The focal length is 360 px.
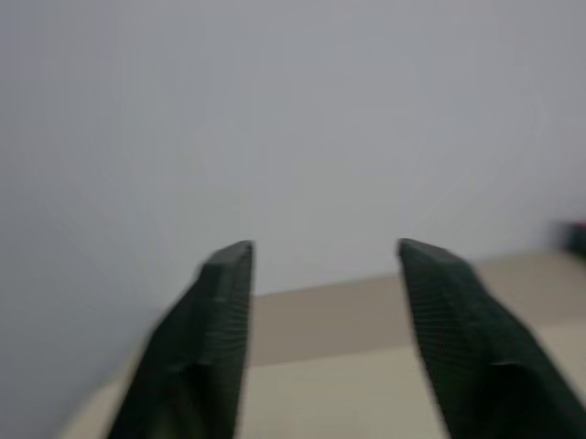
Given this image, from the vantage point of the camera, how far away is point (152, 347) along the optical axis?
0.066 m

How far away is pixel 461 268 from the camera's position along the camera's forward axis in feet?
0.244

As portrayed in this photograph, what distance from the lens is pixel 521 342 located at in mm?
63

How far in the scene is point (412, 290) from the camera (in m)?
0.091

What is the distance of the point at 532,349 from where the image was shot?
0.062 meters

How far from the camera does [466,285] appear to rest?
70 millimetres

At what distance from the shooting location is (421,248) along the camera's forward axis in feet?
0.296
